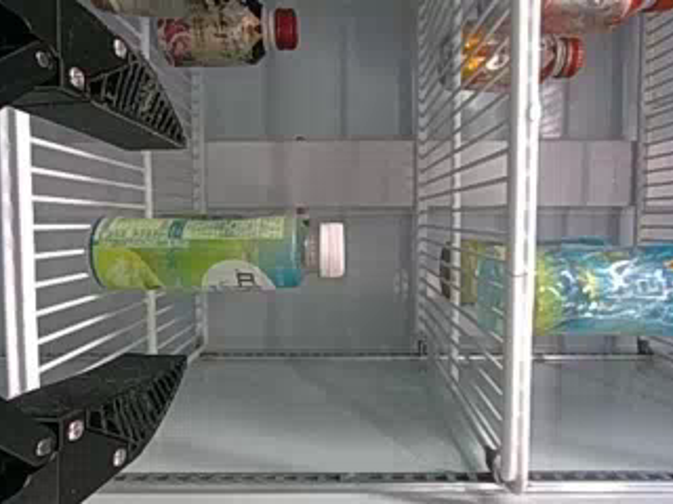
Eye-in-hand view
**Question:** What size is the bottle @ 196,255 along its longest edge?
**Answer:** Approximately 17.7 centimeters

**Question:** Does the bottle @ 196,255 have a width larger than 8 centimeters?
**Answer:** No

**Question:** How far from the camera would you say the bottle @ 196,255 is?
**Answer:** Approximately 31.6 centimeters

